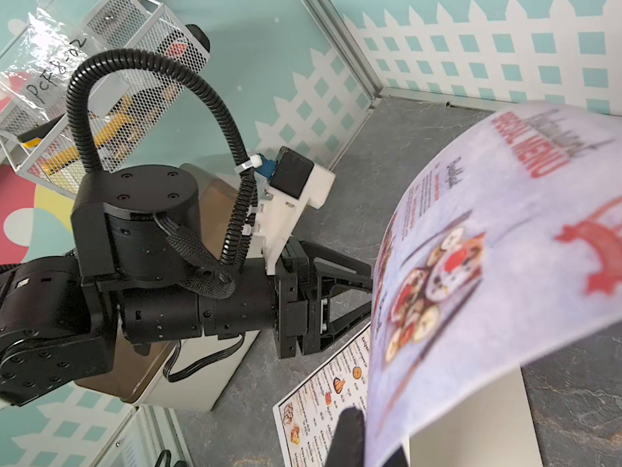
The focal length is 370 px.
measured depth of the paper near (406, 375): 7 centimeters
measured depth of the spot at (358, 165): 72 centimeters
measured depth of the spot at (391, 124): 72 centimeters
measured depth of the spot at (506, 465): 34 centimeters
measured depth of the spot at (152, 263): 26 centimeters
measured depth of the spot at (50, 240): 65 centimeters
